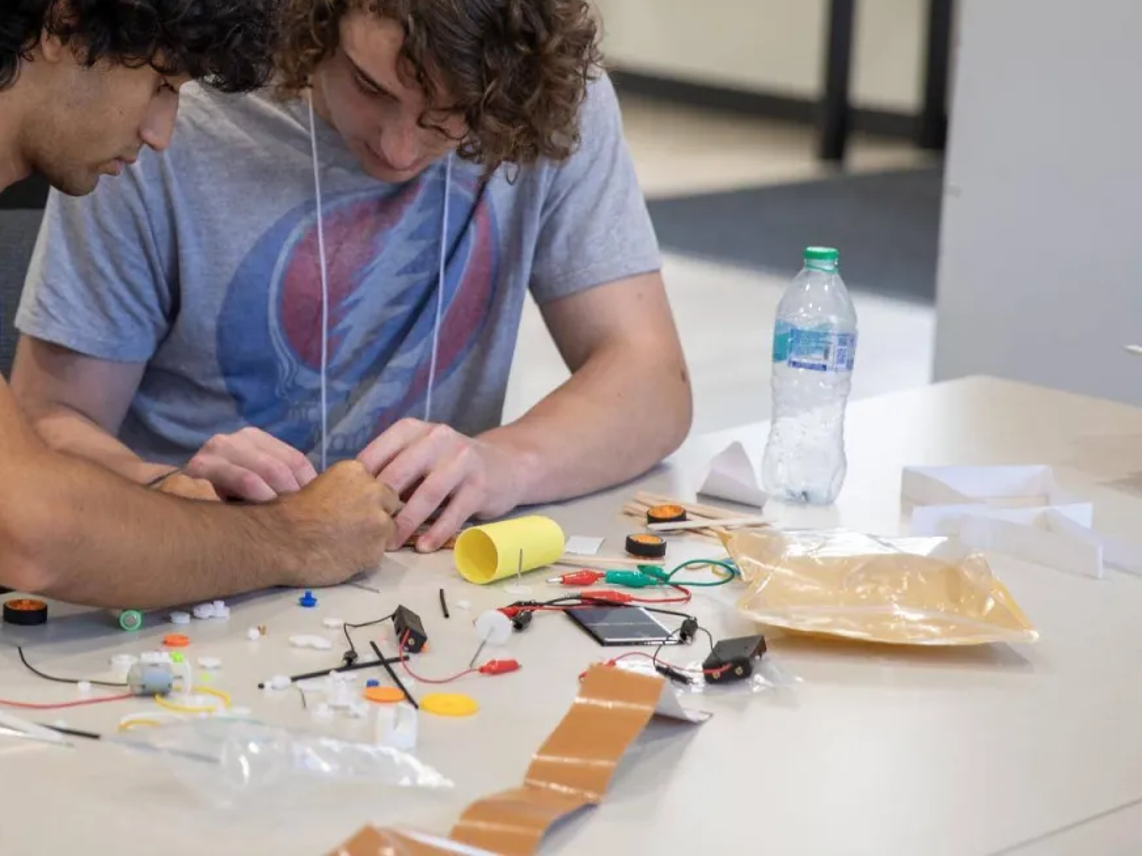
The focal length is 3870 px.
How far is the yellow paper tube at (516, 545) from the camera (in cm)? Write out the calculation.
Endpoints: (453, 560), (564, 535)
True span ≈ 7.8 cm
Span in the image = √((564 - 453)² + (560 - 535)²) = 114 px
Depth = focal length × true span / span in the image = 3870 × 7.8 / 114 = 264.8 cm
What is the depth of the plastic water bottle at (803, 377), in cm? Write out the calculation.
Endpoints: (823, 247), (800, 506)
True span ≈ 19.4 cm
Span in the image = √((823 - 800)² + (506 - 247)²) = 260 px
Depth = focal length × true span / span in the image = 3870 × 19.4 / 260 = 288.8 cm
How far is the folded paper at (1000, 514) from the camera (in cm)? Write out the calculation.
Endpoints: (900, 491), (1099, 540)
True span ≈ 14.6 cm
Span in the image = √((1099 - 900)² + (540 - 491)²) = 205 px
Depth = focal length × true span / span in the image = 3870 × 14.6 / 205 = 275.6 cm
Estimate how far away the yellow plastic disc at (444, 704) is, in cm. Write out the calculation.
Endpoints: (418, 702), (478, 706)
True span ≈ 3.7 cm
Span in the image = √((478 - 418)² + (706 - 702)²) = 60 px
Depth = focal length × true span / span in the image = 3870 × 3.7 / 60 = 238.7 cm
